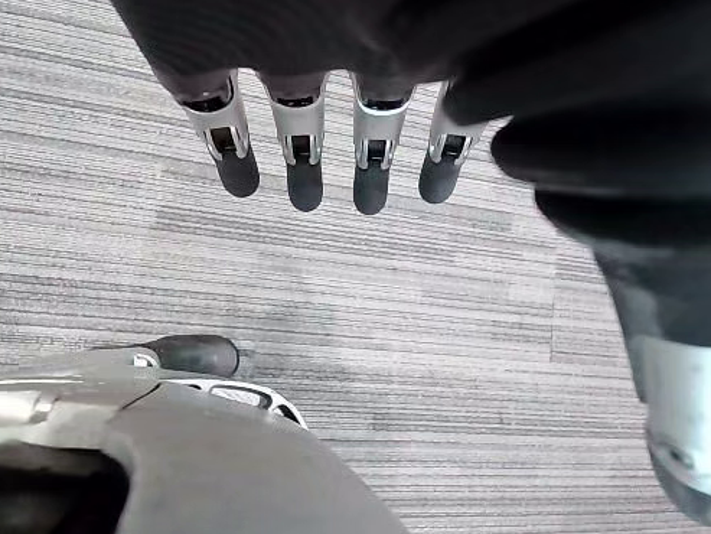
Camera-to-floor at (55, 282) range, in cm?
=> roughly 51.5 cm
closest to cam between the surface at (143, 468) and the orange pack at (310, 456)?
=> I'd need a view that shows the orange pack, and this one doesn't.
